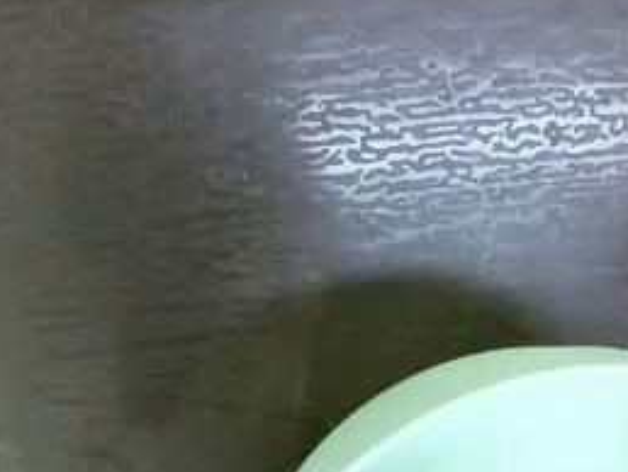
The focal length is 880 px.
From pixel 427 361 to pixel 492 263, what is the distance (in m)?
0.025

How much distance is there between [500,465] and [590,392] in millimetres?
23

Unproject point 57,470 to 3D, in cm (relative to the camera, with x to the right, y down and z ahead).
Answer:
(-5.5, 4.9, 17.9)

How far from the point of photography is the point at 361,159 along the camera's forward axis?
0.174m

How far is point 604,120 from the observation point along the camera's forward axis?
0.592ft

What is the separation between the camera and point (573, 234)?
185mm

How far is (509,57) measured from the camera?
0.174m

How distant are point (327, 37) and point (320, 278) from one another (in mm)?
48

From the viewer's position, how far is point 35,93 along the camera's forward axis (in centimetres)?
16.2

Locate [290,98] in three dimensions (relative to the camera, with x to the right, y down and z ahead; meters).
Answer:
(-0.004, -0.027, 0.170)

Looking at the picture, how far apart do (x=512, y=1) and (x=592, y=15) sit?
0.018 meters

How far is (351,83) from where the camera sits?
0.561ft

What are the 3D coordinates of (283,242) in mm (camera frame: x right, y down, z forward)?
(-6, 1, 176)

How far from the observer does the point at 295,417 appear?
7.26 inches

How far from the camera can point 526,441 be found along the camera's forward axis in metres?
0.164

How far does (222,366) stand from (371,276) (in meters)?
0.036

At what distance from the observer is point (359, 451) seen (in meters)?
0.137

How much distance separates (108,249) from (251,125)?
1.46 inches
